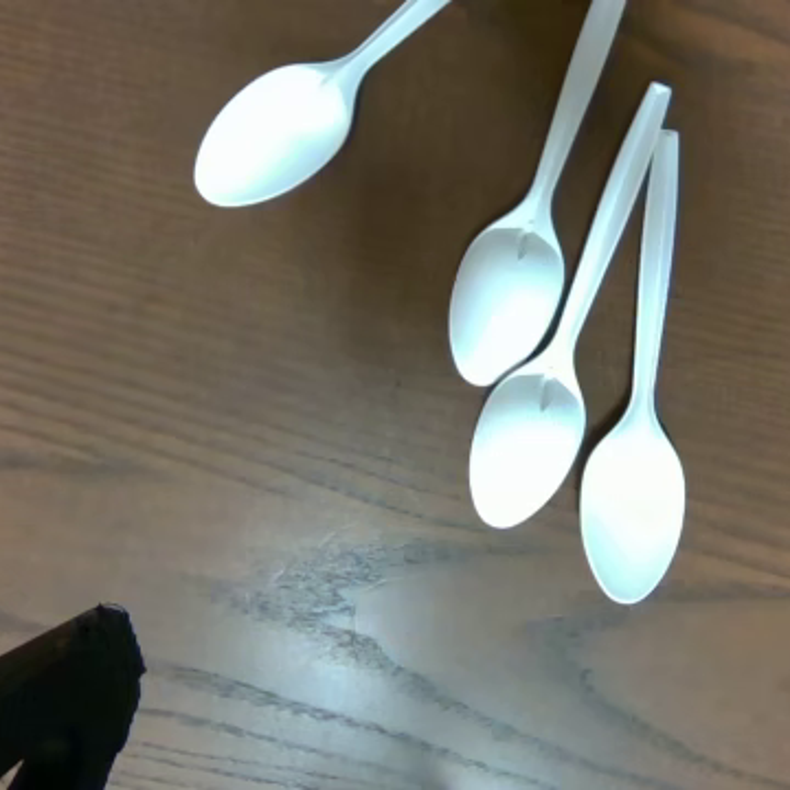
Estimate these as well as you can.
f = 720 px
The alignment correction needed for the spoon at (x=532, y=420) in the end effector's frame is 0.026 m to the right and 0.048 m down.
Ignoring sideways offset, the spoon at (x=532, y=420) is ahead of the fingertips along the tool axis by 0.155 m.
